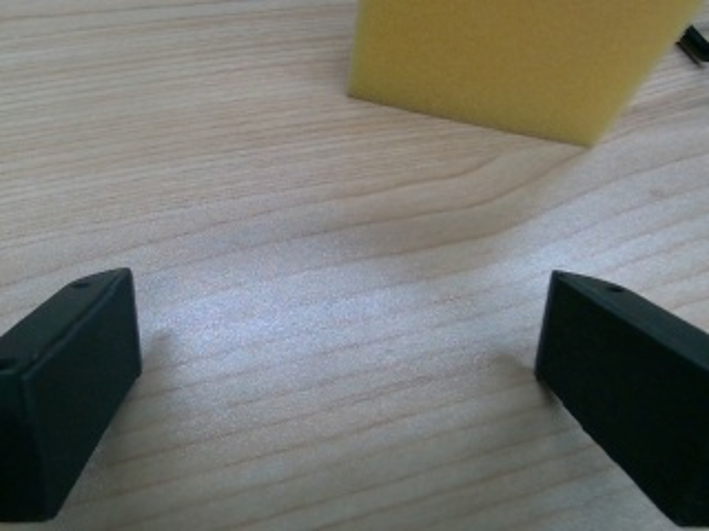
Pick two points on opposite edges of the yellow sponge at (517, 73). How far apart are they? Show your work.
Real span: about 6.9 cm
Opposite edges: (351, 73), (648, 73)
Span in pixels = 648 - 351 = 297 px
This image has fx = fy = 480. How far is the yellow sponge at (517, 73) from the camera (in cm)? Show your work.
Depth = focal length * real span / span in pixels = 480 * 6.9 / 297 = 11.2 cm
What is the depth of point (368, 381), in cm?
10.1
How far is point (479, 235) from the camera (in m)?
0.118
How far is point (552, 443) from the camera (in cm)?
9.6
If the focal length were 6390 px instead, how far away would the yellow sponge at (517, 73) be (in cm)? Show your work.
Depth = focal length * real span / span in pixels = 6390 * 6.9 / 297 = 148.5 cm
